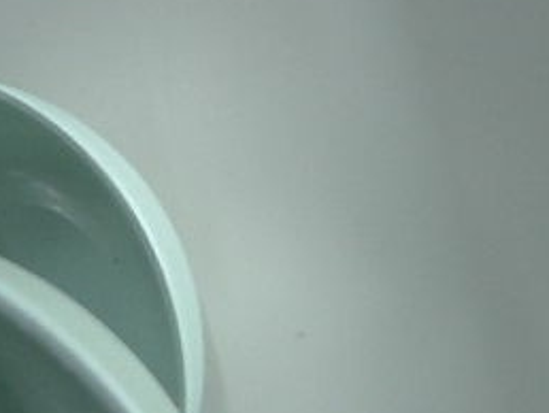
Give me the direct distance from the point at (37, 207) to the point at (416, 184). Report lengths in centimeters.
The distance is about 9.9 cm.
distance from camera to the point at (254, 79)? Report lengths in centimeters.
It's about 25.2 cm away.
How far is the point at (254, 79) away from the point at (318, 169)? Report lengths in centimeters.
2.8 cm or so.
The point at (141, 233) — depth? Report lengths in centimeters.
About 24.5 cm from the camera.
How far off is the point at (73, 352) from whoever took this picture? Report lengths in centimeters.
It's roughly 17.3 cm from the lens.
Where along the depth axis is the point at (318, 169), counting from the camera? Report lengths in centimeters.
I'd say 25.1 cm.
